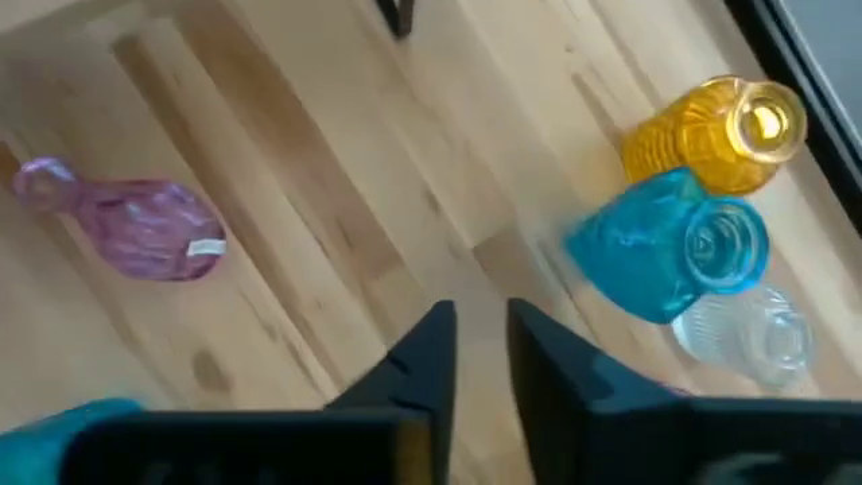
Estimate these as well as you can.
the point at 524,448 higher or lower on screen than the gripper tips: lower
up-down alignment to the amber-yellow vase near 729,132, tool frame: up by 0.03 m
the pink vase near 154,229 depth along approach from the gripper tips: 0.14 m
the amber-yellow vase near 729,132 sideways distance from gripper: right by 0.15 m
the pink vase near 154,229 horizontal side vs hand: left
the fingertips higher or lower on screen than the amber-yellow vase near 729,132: lower
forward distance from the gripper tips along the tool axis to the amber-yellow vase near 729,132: 0.15 m
